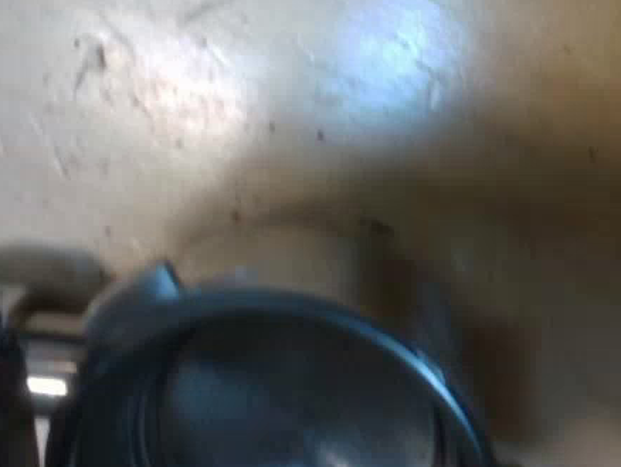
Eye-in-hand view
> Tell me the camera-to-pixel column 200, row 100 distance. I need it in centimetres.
Its depth is about 13.9 cm.
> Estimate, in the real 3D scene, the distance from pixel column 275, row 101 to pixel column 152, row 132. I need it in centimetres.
About 2.2 cm.
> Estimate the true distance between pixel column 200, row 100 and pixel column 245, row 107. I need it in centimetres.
~0.8 cm
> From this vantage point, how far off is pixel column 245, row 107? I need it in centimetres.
Its depth is about 13.8 cm.
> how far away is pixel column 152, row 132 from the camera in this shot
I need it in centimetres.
Looks like 14.3 cm.
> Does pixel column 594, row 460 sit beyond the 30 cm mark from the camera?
No
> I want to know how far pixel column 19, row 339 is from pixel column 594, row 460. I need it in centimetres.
Just about 9.6 cm.
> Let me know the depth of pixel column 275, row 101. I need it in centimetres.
The camera is 13.7 cm from pixel column 275, row 101.
